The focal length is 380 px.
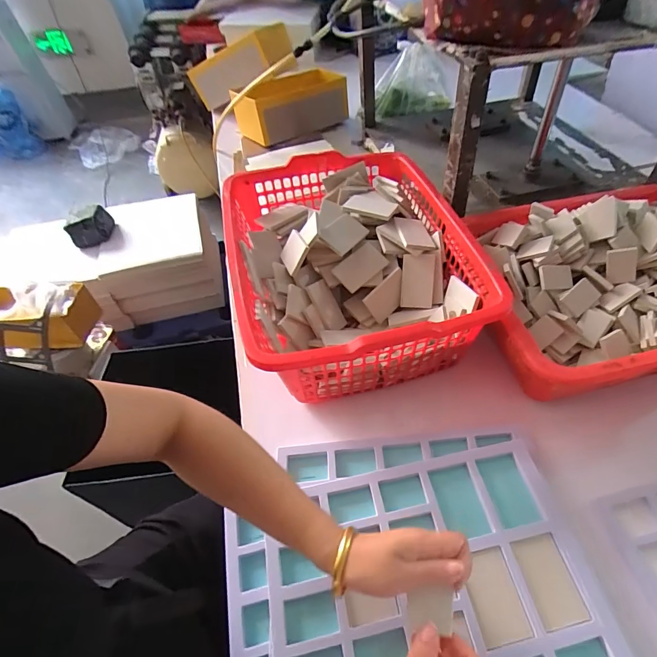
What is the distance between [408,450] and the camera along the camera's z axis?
1.682 ft

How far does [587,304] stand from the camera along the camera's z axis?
1.836 ft

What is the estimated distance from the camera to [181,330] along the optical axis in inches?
62.84

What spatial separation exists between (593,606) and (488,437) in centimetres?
21.5

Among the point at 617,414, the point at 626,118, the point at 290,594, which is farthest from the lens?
the point at 626,118

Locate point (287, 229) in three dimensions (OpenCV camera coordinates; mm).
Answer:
(-69, -172, 728)

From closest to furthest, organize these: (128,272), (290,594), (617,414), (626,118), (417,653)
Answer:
1. (417,653)
2. (290,594)
3. (617,414)
4. (626,118)
5. (128,272)

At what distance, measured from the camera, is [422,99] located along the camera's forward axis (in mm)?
1127

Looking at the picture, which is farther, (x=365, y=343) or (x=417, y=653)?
(x=365, y=343)

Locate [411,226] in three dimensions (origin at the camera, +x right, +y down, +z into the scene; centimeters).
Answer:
(15.1, -17.5, 68.7)

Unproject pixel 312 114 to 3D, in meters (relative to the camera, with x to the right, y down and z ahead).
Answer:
(-0.035, -0.616, 1.208)

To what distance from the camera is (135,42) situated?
2.022 meters

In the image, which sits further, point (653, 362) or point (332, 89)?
point (332, 89)

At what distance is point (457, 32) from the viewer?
21.99 inches

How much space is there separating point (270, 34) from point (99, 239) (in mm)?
901

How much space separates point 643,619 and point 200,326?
1.541 meters

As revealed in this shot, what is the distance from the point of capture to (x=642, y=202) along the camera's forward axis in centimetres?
59.4

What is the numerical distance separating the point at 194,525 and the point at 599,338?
0.651 meters

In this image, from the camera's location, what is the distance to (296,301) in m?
0.639

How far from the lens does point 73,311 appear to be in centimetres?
113.7

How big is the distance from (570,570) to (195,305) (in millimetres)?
1479

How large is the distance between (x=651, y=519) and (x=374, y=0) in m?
0.988

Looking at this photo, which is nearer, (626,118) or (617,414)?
(617,414)
